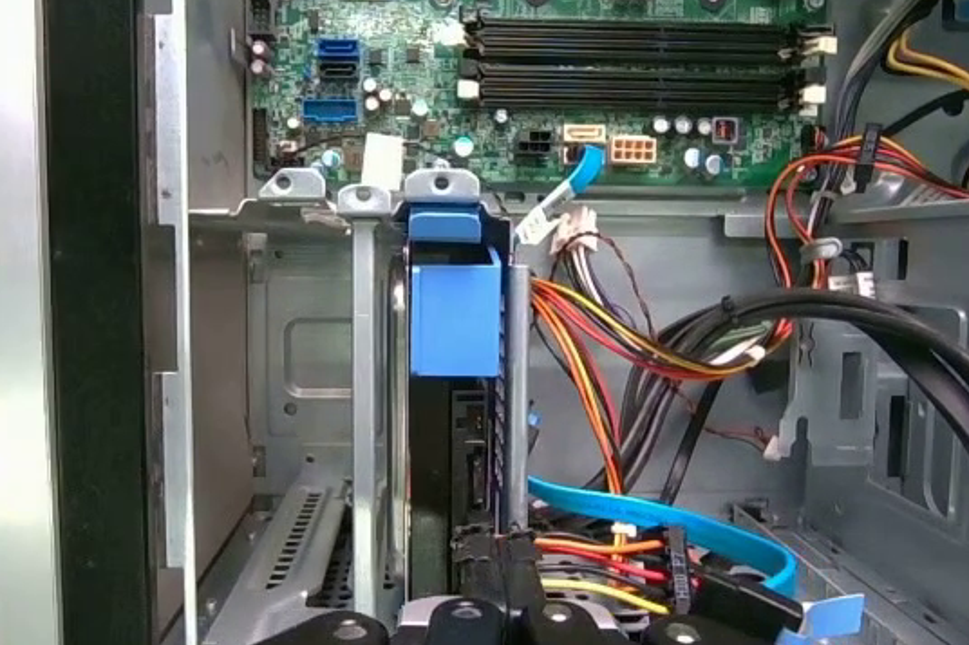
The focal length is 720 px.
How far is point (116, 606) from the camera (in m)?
0.154
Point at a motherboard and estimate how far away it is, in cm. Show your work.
Location: (503, 15)
Edge pixels: (248, 24), (823, 24)
Size in the image = 823 - 248 = 575 px
Physical size ~ 23.9 cm
Distance = focal length * physical size / size in the image = 720 * 23.9 / 575 = 29.9 cm
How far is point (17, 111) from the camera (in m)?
0.315
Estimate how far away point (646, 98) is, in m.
0.298
